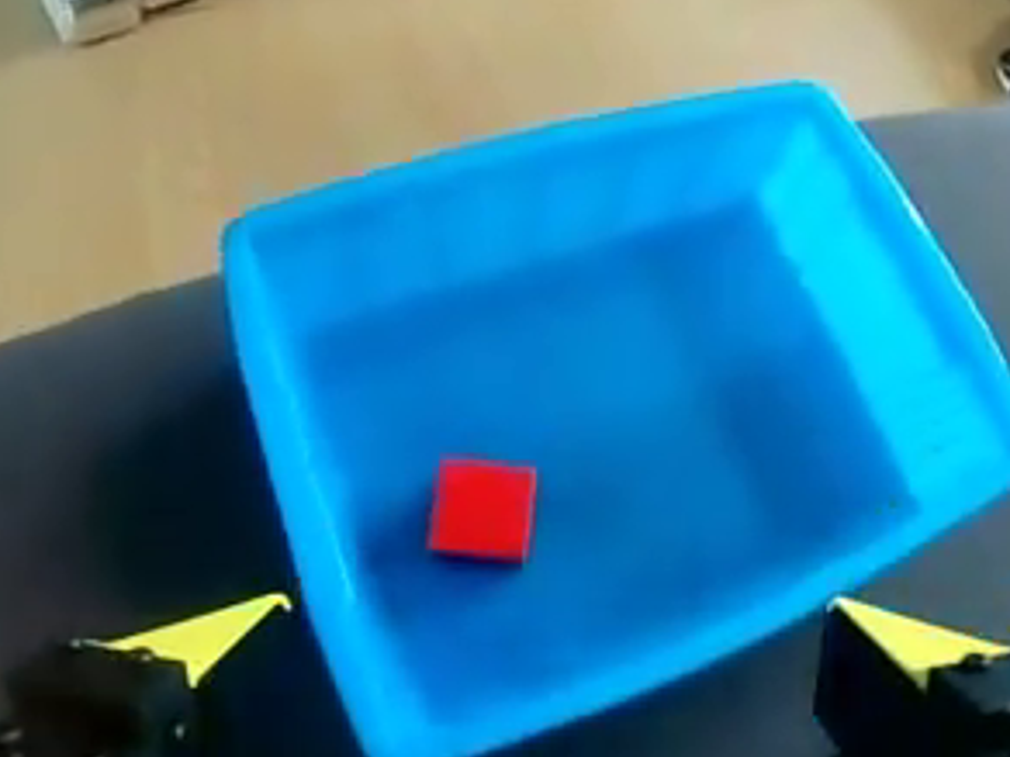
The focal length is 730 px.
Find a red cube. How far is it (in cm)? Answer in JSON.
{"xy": [482, 509], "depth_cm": 21.5}
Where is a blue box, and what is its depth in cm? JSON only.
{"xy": [939, 340], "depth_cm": 23.4}
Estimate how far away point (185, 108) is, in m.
1.21
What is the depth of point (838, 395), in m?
0.28
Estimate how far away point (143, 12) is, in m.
1.31
